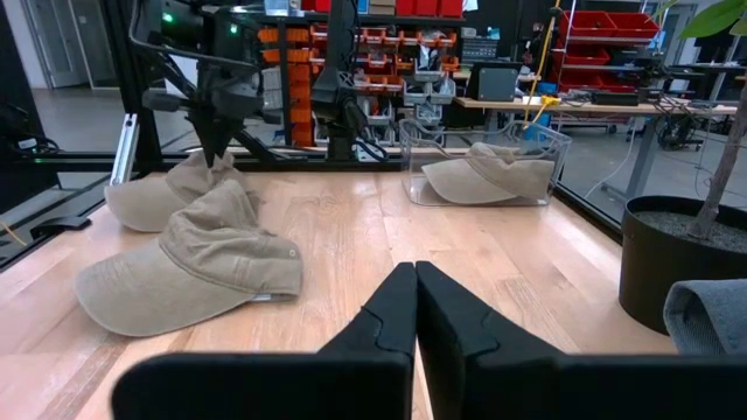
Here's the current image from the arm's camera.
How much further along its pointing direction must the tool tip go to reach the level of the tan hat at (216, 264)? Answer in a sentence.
Along the gripper's pointing direction, the tan hat at (216, 264) lies ahead of the fingertips by 21.3 centimetres.
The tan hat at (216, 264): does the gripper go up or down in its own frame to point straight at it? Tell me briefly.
You'd move down.
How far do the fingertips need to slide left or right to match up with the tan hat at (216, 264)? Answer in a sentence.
I need to move sideways to line up with the tan hat at (216, 264), and the move is 15.8 centimetres left.
